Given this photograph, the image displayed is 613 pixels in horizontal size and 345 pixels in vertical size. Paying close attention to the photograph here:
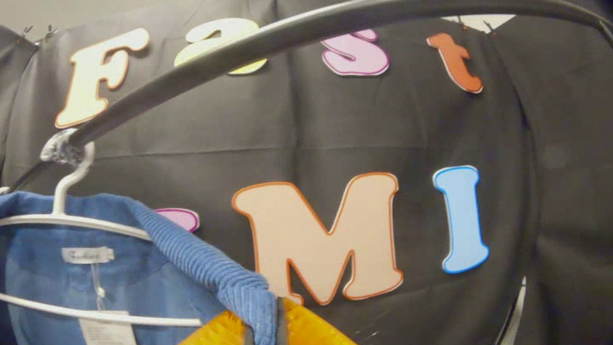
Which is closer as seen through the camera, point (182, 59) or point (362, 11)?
point (362, 11)

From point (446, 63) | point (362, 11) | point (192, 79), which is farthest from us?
point (446, 63)

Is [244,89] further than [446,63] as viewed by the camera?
No

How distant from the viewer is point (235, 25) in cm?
63.9

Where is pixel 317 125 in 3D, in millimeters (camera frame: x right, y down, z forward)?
(26, -114, 578)

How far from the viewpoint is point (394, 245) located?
0.534 metres

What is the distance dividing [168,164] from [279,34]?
45.9cm

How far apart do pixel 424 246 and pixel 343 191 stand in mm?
239

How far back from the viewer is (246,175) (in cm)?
50.8

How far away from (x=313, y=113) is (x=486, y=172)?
1.674ft

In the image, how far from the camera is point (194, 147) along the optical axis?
0.509 meters

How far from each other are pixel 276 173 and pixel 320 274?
9.14 inches

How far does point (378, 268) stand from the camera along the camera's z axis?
1.678 feet

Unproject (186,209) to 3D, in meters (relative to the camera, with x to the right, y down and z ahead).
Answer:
(-0.222, 0.078, 0.469)

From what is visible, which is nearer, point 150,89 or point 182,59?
point 150,89

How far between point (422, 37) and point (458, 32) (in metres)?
0.248

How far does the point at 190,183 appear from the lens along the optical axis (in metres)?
0.485

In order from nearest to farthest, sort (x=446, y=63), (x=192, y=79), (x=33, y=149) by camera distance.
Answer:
(x=192, y=79) < (x=33, y=149) < (x=446, y=63)

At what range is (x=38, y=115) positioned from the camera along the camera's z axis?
18.12 inches

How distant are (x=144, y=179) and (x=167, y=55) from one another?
37.8 cm

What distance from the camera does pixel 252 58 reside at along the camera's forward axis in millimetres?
126

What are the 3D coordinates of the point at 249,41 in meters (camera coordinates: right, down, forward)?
(-0.025, -0.075, 0.120)

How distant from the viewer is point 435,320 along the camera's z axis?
515 millimetres
